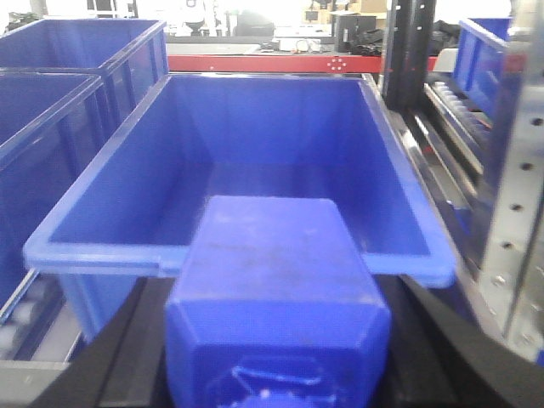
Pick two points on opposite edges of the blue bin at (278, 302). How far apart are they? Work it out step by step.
Physical size ≈ 3.8 cm
Edge pixels: (167, 302), (383, 302)
Size in the image = 383 - 167 = 216 px
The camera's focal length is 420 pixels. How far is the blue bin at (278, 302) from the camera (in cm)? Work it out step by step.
Depth = focal length · physical size / size in the image = 420 · 3.8 / 216 = 7.4 cm
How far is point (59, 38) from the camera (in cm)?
113.5
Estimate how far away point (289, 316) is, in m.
0.072
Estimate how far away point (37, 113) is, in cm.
74.9
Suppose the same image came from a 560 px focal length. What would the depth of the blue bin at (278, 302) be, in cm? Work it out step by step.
Depth = focal length · physical size / size in the image = 560 · 3.8 / 216 = 9.9 cm
